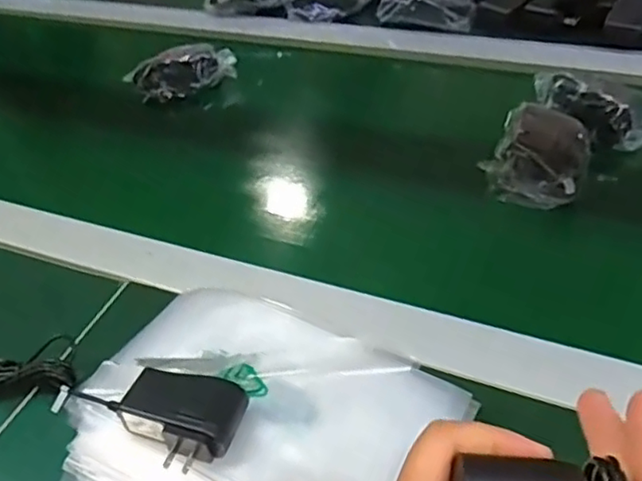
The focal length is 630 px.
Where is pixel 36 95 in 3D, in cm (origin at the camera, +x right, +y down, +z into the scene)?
(-57.8, -29.2, 127.6)

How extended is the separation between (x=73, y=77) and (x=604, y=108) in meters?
1.010

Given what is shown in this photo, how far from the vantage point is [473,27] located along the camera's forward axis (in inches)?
32.43

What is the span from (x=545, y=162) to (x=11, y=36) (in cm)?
106.5

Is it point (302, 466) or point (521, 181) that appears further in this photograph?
point (521, 181)

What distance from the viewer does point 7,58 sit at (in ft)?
4.080

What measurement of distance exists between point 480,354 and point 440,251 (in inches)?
14.18

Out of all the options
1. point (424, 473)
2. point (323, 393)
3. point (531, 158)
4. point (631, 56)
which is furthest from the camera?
point (631, 56)

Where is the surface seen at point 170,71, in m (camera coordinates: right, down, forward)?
(-0.188, -0.208, 0.791)

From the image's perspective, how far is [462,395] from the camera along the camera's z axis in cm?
41.0

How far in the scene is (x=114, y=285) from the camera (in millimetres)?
525

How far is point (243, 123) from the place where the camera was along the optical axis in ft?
3.359

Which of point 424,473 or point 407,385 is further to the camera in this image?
point 407,385

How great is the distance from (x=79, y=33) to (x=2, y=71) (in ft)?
0.633

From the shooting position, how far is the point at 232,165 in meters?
1.040

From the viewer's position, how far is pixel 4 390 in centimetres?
44.3

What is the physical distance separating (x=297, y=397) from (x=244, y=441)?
4.7cm

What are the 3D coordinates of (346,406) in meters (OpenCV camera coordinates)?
(0.016, 0.108, 0.407)

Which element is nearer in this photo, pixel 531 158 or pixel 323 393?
pixel 323 393

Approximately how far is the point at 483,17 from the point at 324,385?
58.3 cm

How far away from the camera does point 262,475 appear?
1.215ft

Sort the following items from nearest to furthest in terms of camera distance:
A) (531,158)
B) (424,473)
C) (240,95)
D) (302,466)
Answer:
(424,473) < (302,466) < (531,158) < (240,95)

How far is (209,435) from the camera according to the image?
0.364 meters
